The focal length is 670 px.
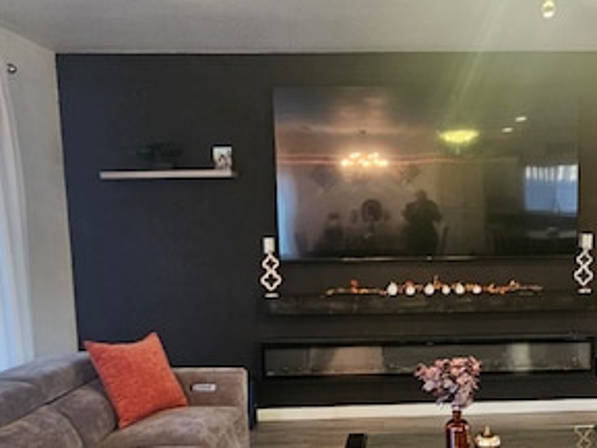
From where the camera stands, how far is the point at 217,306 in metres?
5.22

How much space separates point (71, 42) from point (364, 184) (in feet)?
7.17

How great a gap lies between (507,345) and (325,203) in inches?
67.4

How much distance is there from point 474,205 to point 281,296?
1.59 m

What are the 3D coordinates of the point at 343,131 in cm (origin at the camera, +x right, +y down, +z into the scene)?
(36, -66, 495)

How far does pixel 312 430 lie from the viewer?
4729 mm

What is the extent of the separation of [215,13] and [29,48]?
1.59 m

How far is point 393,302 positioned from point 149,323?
1.86m

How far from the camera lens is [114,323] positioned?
5.37 metres

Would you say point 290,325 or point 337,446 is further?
point 290,325

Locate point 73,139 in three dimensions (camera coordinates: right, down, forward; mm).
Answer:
(-1578, -581, 5417)

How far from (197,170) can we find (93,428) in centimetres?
230

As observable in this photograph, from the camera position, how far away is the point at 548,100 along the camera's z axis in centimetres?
477

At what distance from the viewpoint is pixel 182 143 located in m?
5.30

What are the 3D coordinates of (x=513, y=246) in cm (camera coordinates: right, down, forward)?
(160, 16, 477)

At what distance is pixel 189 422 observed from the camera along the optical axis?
334 cm

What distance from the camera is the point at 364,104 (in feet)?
16.2

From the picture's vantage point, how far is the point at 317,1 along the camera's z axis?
3982 millimetres

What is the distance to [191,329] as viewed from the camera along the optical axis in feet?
17.2

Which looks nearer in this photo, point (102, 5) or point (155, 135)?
point (102, 5)

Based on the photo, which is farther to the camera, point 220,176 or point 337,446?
point 220,176
